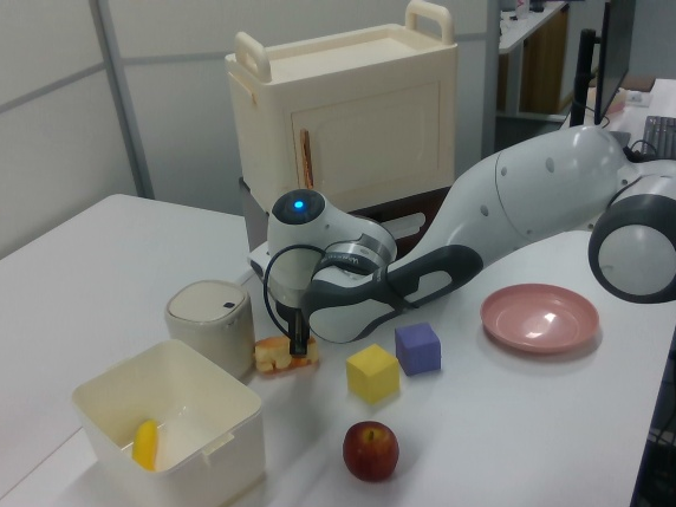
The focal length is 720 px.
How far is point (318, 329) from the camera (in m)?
0.922
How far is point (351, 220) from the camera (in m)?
0.958
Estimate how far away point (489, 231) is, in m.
0.790
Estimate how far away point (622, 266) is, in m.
0.662
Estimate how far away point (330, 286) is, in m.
0.906
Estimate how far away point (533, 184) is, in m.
0.746
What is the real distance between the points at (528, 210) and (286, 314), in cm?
44.8
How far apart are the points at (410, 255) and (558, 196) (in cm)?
17.9
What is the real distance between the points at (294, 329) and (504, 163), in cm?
46.0
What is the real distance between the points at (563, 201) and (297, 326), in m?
0.492
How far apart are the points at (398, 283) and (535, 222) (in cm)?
17.0
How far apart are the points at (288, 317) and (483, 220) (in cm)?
40.1
